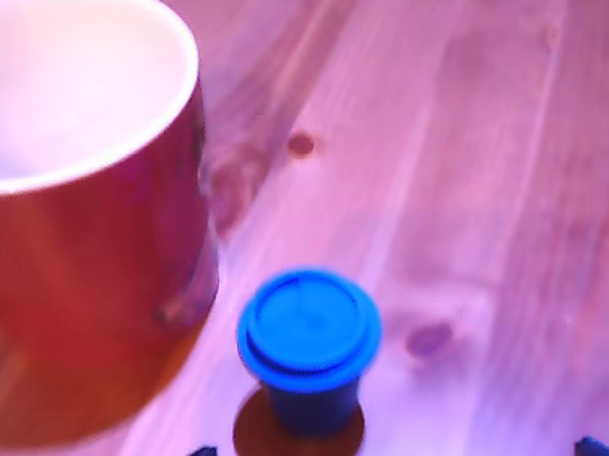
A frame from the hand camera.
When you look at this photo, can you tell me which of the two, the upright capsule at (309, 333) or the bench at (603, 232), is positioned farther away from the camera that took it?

the bench

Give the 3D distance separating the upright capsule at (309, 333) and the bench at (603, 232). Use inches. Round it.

5 inches

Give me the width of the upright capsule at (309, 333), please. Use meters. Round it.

0.03 meters

